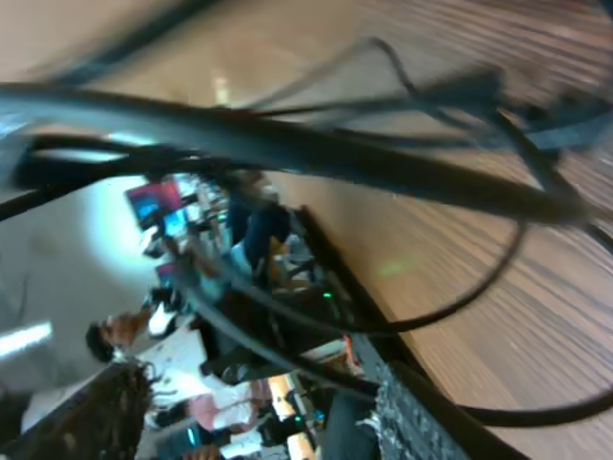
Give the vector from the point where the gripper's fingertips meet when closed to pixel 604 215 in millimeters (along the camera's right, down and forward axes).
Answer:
(120, -40, 70)

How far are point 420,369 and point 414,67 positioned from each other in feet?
0.799

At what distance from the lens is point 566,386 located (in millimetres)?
211

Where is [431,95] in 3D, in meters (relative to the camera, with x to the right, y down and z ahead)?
(0.068, -0.074, 0.233)

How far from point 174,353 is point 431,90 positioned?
311 millimetres

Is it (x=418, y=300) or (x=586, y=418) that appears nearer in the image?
(x=586, y=418)

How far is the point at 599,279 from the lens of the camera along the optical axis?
0.576 feet

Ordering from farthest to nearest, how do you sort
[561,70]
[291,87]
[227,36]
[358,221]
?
[227,36] > [291,87] > [358,221] > [561,70]

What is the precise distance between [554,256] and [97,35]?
763 millimetres

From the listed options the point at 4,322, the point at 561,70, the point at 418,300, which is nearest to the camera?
the point at 561,70

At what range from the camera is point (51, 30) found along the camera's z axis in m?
0.650

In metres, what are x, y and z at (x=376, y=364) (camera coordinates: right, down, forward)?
(0.063, 0.123, 0.385)

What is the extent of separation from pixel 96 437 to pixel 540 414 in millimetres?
243

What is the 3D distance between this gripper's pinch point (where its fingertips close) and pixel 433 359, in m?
0.273

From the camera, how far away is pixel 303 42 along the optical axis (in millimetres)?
372

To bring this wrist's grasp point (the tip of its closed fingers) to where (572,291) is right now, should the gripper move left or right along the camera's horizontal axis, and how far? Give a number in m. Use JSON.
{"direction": "right", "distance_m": 0.124}

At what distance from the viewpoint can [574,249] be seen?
18.2cm

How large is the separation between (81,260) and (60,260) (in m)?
0.176

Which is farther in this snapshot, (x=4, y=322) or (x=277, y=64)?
(x=4, y=322)

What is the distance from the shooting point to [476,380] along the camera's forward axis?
285mm

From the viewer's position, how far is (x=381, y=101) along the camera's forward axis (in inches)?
11.13

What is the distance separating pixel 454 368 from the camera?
1.017 ft

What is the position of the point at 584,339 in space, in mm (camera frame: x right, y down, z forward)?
(121, 48, 192)

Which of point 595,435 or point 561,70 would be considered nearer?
point 561,70

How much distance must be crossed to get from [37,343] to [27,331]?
14.0 centimetres

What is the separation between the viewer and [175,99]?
79.5cm

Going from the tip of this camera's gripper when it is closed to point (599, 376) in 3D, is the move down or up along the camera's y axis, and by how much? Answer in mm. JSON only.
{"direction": "down", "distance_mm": 29}
